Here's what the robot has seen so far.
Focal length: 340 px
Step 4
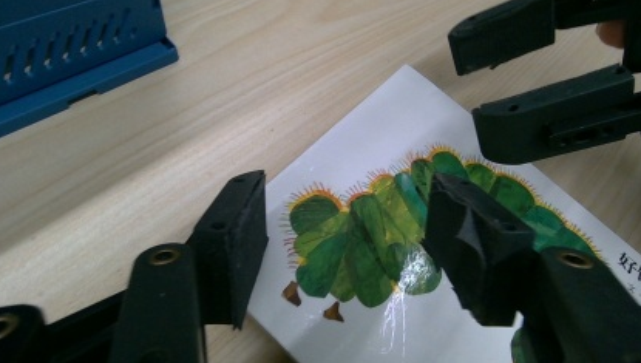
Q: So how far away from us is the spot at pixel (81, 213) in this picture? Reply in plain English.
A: I'd estimate 11.3 cm.
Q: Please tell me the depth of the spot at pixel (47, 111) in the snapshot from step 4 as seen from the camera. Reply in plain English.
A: 12.4 cm.
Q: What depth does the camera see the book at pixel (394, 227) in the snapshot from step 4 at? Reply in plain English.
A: That's 13.2 cm.
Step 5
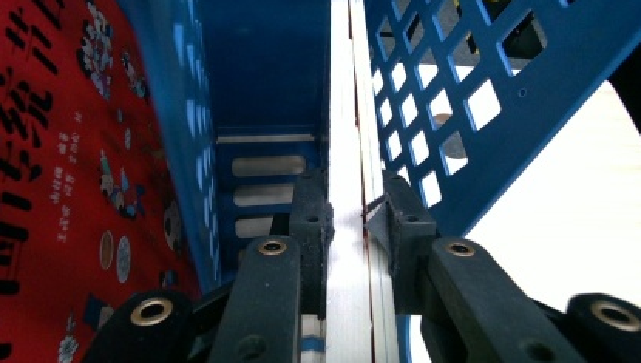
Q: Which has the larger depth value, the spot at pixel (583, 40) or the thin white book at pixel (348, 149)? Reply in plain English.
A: That's the thin white book at pixel (348, 149).
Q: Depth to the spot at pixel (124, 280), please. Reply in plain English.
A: Estimated at 12.5 cm.
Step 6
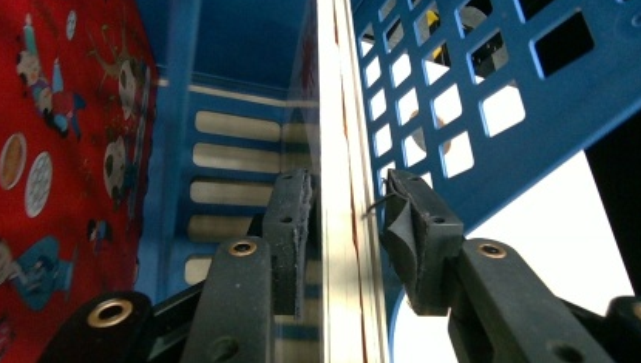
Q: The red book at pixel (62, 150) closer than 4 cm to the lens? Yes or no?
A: No.
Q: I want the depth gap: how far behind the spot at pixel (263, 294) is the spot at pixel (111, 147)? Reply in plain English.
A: It's 7.9 cm farther away.
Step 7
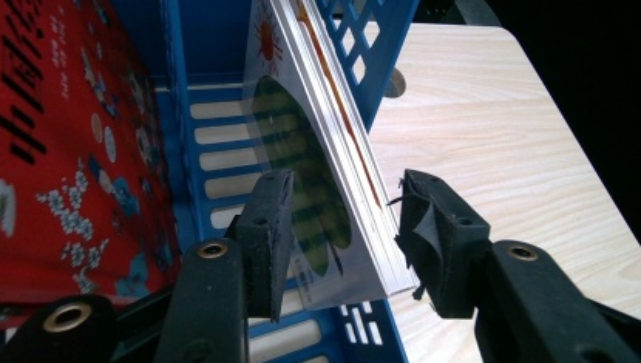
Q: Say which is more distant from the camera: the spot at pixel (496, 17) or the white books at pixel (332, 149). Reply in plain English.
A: The spot at pixel (496, 17) is the farther one.
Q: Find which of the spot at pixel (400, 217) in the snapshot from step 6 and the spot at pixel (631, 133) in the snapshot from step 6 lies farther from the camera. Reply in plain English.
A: Looks like the spot at pixel (631, 133) in the snapshot from step 6.
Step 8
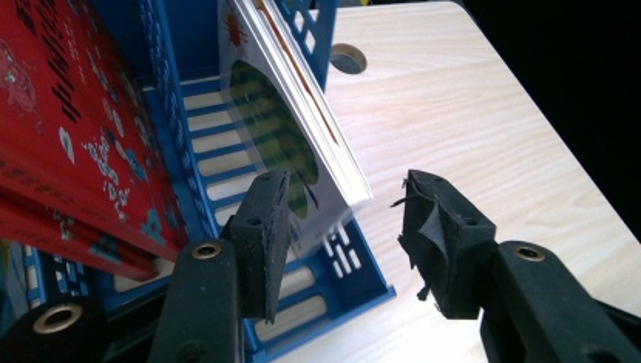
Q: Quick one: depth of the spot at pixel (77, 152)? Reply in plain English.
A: I'd say 12.0 cm.
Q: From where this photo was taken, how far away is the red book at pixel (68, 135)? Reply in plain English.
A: About 11.7 cm from the camera.
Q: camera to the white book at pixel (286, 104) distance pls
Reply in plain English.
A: That's 19.4 cm.
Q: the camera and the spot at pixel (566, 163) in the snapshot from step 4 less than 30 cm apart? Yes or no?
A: Yes.
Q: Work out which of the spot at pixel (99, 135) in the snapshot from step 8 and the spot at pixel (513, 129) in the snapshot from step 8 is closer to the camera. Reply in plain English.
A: Should be the spot at pixel (99, 135) in the snapshot from step 8.
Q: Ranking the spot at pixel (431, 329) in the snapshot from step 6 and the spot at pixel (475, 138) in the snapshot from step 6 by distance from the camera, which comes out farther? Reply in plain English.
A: The spot at pixel (431, 329) in the snapshot from step 6 is the more distant one.
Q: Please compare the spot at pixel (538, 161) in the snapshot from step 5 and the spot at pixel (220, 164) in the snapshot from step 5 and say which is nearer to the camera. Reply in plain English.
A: The spot at pixel (220, 164) in the snapshot from step 5 sits closer.
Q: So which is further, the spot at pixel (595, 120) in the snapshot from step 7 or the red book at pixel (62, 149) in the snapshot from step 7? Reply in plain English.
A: My answer is the spot at pixel (595, 120) in the snapshot from step 7.
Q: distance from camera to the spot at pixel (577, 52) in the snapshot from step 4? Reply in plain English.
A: I'd say 22.6 cm.
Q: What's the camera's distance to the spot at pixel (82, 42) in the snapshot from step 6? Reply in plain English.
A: It's about 11.0 cm away.
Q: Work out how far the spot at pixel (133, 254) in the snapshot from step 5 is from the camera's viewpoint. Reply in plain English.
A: The depth is 13.5 cm.
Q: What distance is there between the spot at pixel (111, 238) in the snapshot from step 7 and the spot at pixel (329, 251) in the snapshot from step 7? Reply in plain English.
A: They're about 9.7 cm apart.
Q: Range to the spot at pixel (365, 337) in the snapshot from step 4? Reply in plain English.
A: The depth is 11.4 cm.
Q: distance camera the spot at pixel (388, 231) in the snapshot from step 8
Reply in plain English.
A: Maybe 31.8 cm.
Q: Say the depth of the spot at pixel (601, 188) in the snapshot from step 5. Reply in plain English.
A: The camera is 33.4 cm from the spot at pixel (601, 188) in the snapshot from step 5.
